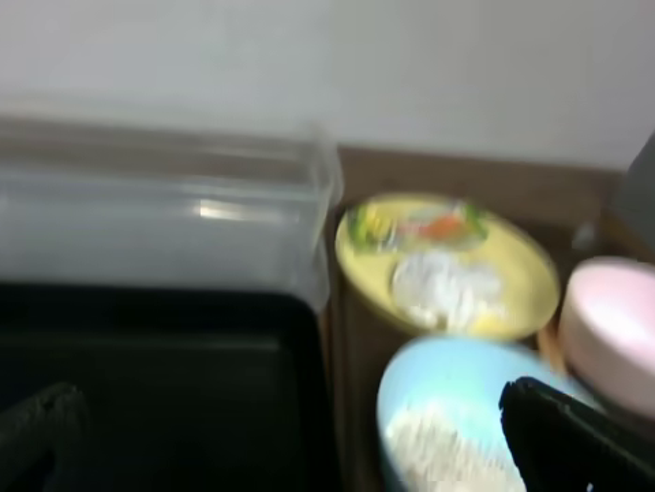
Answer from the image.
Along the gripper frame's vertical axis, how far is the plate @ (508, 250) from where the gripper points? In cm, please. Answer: down 11.1 cm
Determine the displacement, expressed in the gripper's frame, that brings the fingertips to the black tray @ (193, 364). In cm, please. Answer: left 6.4 cm, down 12.2 cm and forward 15.4 cm
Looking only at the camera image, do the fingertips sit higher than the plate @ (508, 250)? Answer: no
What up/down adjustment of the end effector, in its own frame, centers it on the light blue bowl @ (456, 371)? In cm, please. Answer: down 12.3 cm
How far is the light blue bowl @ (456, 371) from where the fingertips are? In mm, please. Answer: 221 mm
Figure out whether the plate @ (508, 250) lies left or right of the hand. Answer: right
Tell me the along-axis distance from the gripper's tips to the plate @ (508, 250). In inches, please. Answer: 11.7 in
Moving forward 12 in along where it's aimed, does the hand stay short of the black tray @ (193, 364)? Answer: no
